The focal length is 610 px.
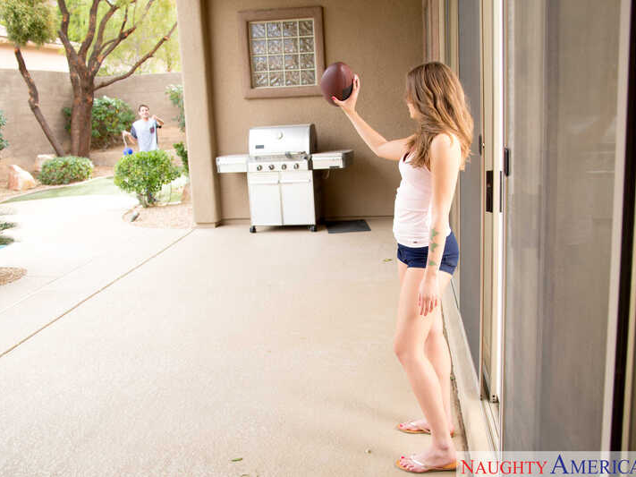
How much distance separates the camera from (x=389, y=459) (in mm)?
2301

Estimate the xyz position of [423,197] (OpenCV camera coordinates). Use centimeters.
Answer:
(36, -14, 209)

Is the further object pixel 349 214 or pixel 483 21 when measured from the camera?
pixel 349 214

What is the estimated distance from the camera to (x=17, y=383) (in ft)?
10.6

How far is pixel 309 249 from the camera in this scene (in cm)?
611

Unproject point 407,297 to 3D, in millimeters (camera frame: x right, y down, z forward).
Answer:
(309, 204, 2090)

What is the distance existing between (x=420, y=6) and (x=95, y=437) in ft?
20.3

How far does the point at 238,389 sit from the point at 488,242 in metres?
1.46

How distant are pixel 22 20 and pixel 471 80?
12.7 meters

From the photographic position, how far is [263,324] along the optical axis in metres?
3.95

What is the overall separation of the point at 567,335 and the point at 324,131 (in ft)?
21.7

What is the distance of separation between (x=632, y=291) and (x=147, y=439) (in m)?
2.24

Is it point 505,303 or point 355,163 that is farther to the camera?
point 355,163

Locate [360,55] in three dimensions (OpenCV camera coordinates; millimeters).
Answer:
(519, -2203, 7314)

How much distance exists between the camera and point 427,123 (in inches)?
77.6

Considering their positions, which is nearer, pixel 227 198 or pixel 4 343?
pixel 4 343

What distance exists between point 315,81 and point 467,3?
15.2 ft

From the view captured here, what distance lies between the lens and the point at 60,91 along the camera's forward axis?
49.8ft

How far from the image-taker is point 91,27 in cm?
1408

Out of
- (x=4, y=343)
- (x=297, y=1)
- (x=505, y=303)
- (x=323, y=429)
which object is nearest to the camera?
(x=505, y=303)

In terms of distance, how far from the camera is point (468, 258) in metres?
3.13

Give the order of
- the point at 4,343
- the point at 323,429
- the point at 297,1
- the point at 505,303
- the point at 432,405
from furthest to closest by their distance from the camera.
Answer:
the point at 297,1 > the point at 4,343 > the point at 323,429 > the point at 432,405 > the point at 505,303

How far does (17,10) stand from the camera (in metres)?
12.7
